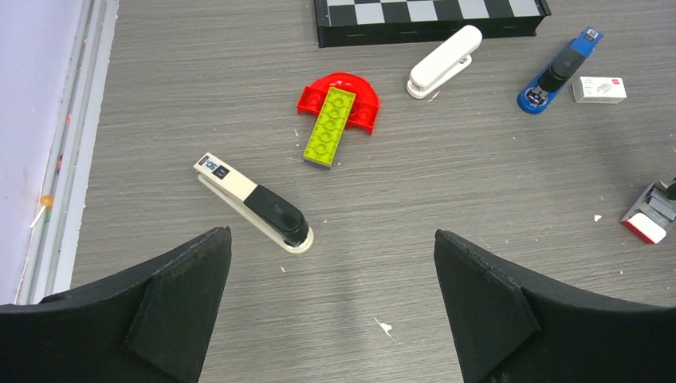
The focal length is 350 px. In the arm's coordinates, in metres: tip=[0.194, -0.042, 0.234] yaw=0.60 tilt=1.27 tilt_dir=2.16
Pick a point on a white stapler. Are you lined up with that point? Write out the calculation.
White stapler: pixel (446, 61)
Where the gripper would land if lowered vertically: (327, 294)
Offset right in the image ≈ 0.139 m
Offset up in the image ≈ 0.263 m
Image right, in the arm's axes = (cos(yaw), sin(yaw)) = (cos(0.60), sin(0.60)) = (0.825, 0.565)
Image up, in the arm's axes = (-sin(yaw), cos(yaw)) = (-0.565, 0.825)
Move = offset right × image right + offset up × image up = 0.139 × (0.825, 0.565) + 0.263 × (-0.565, 0.825) = (-0.034, 0.296) m
Goal = tip + move = (0.194, -0.042) + (-0.034, 0.296) = (0.160, 0.254) m
Distance to move = √((-0.034)² + 0.296²) = 0.298 m
Lined up (within 0.02 m)? 0.298 ≥ 0.02, so no
